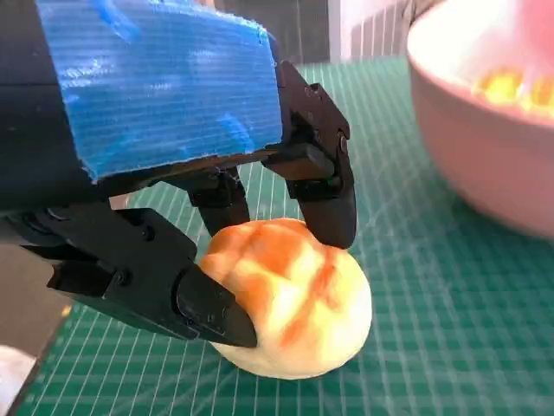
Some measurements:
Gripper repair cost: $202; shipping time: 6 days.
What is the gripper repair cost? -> $202
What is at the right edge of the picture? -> It is a pink bowl.
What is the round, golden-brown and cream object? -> A bread bun
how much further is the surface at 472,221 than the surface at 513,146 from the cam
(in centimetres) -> Roughly 7.5 cm.
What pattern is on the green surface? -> A grid of thin, pale lines
